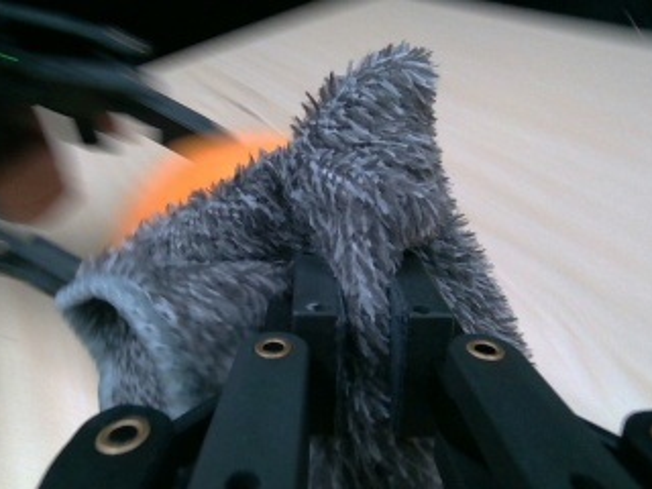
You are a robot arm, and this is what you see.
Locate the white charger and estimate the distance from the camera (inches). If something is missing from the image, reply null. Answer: null
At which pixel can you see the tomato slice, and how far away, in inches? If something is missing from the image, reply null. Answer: null
